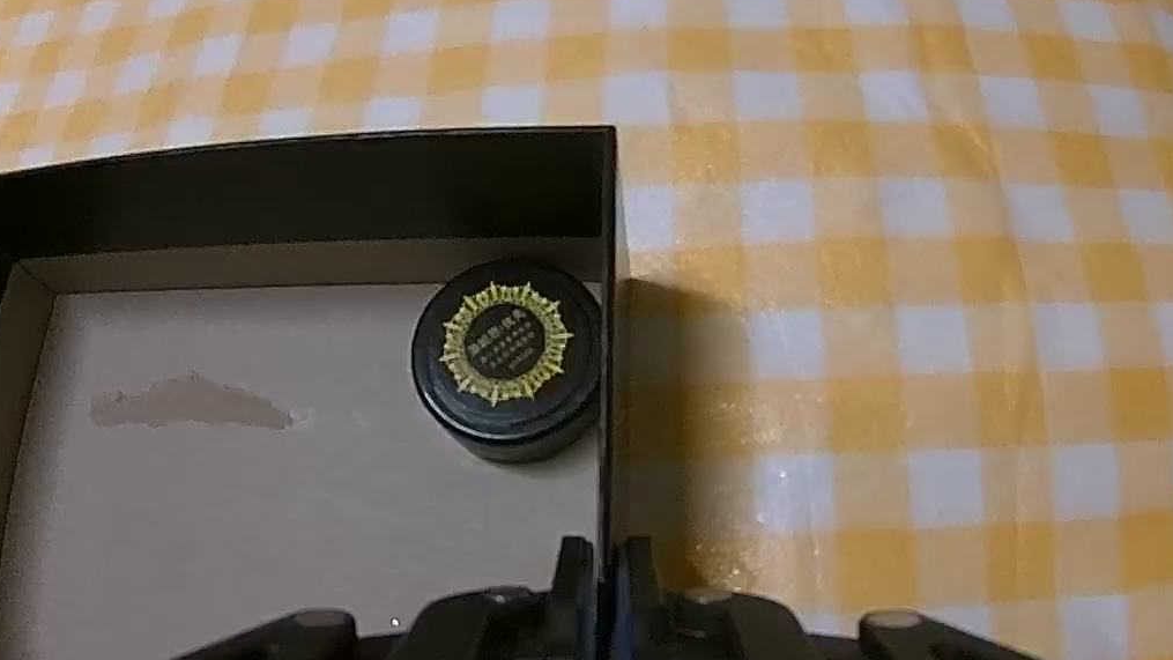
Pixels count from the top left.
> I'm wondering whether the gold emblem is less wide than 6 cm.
Yes
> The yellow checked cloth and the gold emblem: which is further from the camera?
That would be the yellow checked cloth.
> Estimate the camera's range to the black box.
Somewhere near 18.3 cm.
